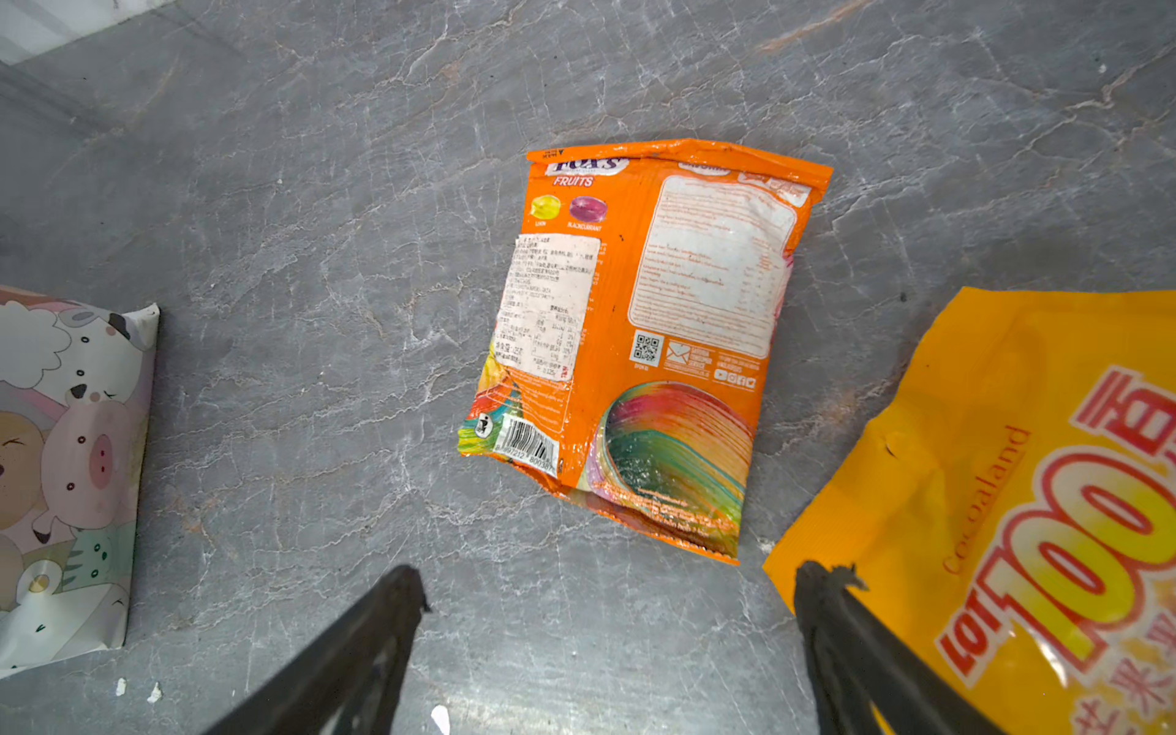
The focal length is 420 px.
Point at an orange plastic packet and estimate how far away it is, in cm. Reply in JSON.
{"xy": [651, 266], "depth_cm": 16.7}
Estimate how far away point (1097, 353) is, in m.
0.11
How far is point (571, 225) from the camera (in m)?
0.18
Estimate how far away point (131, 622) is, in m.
0.25
